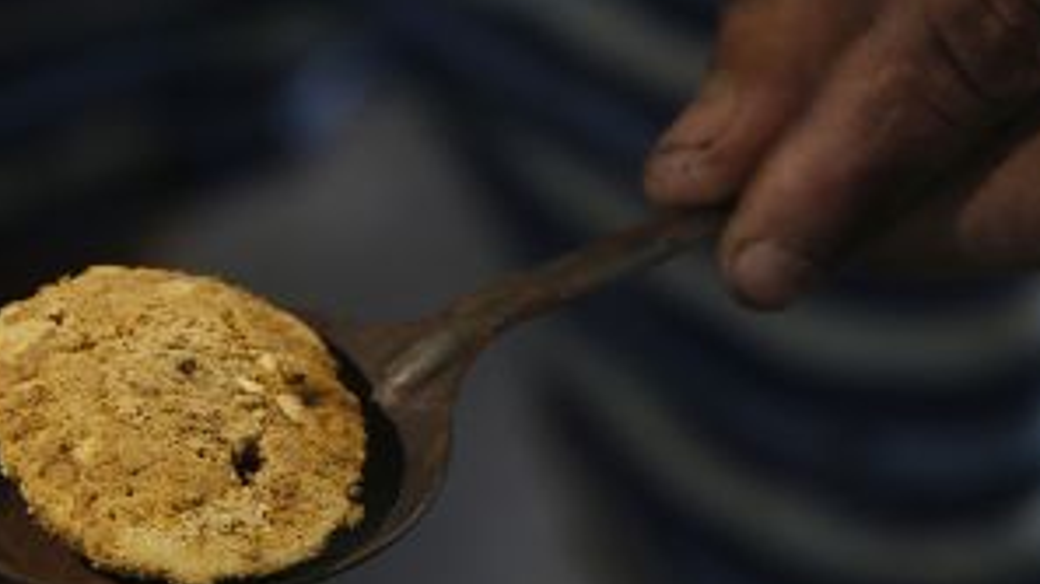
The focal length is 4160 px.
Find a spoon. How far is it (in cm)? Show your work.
Position in the image: (390, 421)
Edge pixels: (5, 575), (719, 225)
Size in the image = sqrt((719 - 5)**2 + (575 - 225)**2) = 795 px
Actual size ~ 9.2 cm
Depth = focal length * actual size / size in the image = 4160 * 9.2 / 795 = 48.1 cm
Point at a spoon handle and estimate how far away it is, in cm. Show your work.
Position in the image: (541, 295)
Edge pixels: (390, 372), (723, 211)
Size in the image = sqrt((723 - 390)**2 + (372 - 211)**2) = 370 px
Actual size ~ 4.3 cm
Depth = focal length * actual size / size in the image = 4160 * 4.3 / 370 = 48.3 cm
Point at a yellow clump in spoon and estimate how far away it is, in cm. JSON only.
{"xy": [173, 424], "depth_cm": 47.6}
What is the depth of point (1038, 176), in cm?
48.0
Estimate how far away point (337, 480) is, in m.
0.478
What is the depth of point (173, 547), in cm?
46.5
